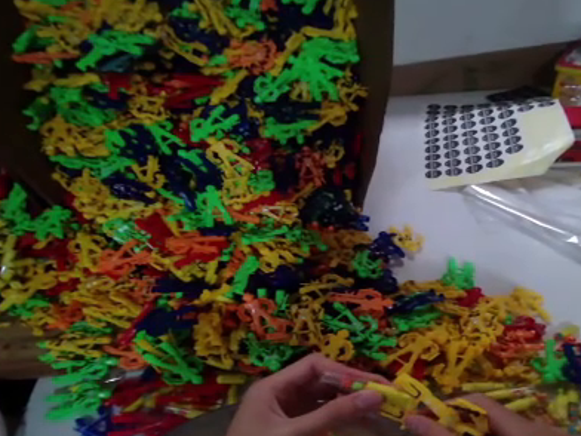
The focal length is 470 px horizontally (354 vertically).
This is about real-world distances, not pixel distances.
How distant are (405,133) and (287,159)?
428 millimetres

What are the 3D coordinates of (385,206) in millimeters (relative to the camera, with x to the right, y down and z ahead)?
(176, -23, 858)

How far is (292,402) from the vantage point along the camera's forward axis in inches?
11.62

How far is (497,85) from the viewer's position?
1.143 metres

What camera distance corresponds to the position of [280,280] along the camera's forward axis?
1.923ft

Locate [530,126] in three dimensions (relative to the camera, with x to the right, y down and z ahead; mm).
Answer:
(449, -220, 878)

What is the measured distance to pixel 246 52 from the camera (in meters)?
0.705

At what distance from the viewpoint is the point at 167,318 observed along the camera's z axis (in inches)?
23.10

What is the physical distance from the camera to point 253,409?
0.912ft

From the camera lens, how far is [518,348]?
503 millimetres

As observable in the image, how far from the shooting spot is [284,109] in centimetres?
72.7

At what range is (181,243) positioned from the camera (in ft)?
2.139

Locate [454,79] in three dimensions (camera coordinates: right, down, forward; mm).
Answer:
(394, -423, 1171)

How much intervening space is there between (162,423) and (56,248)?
0.384 metres
